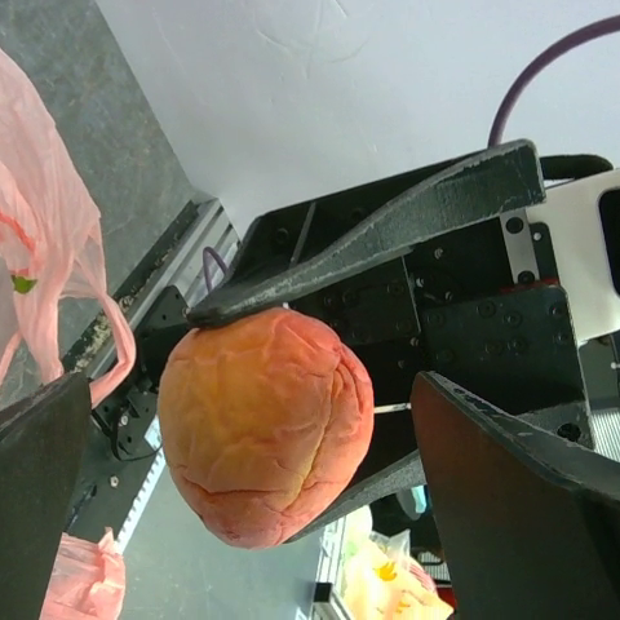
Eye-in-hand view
Q1. What's the depth of the peach seen at (265,403) in this frame, in m?
A1. 0.143 m.

Q2. What side-to-side motion aligns the claw with the peach seen at (265,403), in m?
A2. Right: 0.004 m.

